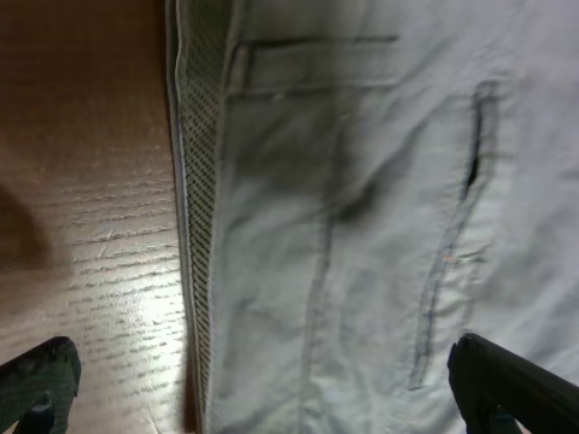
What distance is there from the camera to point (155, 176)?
115 mm

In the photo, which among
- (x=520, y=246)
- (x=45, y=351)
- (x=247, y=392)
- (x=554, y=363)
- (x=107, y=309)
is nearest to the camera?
(x=45, y=351)

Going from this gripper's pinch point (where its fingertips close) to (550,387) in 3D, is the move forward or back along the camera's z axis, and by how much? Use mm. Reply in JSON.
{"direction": "back", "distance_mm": 26}

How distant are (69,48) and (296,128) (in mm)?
66

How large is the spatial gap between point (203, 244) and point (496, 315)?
15.0cm

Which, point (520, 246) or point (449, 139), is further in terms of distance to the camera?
point (520, 246)

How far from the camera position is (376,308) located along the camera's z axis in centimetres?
15.9

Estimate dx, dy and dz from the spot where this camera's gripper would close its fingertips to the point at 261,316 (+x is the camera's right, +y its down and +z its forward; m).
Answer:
(-0.003, 0.001, 0.042)

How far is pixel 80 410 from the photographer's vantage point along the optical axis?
0.413ft

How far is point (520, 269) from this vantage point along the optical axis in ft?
0.636

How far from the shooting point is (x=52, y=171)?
4.02 inches

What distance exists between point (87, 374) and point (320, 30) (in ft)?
0.429

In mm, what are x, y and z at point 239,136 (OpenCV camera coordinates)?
(-15, -24, 115)

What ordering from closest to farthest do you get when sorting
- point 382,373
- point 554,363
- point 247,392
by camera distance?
point 247,392
point 382,373
point 554,363

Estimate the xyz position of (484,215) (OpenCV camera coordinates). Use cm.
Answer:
(8.2, -0.1, 16.9)

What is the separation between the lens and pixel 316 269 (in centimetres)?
14.1

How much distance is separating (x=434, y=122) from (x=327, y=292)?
7.3cm

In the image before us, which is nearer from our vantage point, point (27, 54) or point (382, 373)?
point (27, 54)

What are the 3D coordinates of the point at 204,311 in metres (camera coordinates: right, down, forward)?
(-0.029, 0.032, 0.131)

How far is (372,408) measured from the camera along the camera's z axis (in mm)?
174

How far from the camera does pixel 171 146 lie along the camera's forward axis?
0.115 metres

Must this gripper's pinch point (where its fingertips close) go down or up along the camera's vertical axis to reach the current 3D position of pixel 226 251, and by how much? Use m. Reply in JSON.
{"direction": "up", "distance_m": 0.023}

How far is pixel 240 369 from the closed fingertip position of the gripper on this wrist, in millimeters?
51

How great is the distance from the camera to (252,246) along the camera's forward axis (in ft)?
0.418

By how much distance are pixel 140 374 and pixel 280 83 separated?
0.107 meters

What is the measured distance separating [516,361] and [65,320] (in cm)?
11.9

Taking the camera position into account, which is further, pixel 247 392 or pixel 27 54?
pixel 247 392
